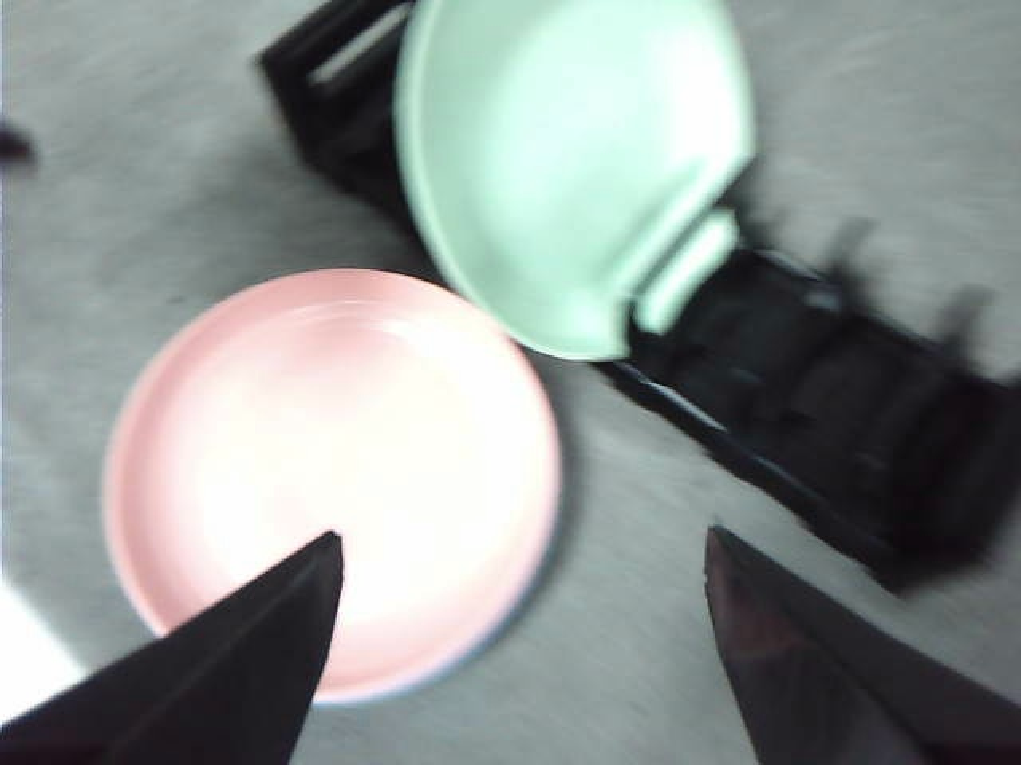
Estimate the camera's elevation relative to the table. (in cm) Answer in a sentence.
The camera is at 35 centimetres.
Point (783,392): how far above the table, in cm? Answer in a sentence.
Its height is 3 centimetres.
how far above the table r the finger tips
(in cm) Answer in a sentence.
The tips are 22 centimetres up.
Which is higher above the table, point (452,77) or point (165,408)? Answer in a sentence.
Point (452,77) is higher.
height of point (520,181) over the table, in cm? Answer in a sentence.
Its height is 8 centimetres.
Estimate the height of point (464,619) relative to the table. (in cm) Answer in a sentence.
Its height is 2 centimetres.
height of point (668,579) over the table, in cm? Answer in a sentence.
It's 0 centimetres up.
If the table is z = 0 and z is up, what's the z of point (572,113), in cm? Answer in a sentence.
Its height is 8 centimetres.
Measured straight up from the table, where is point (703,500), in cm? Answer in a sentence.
Its height is 0 centimetres.
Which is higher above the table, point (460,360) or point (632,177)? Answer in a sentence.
It's point (632,177).
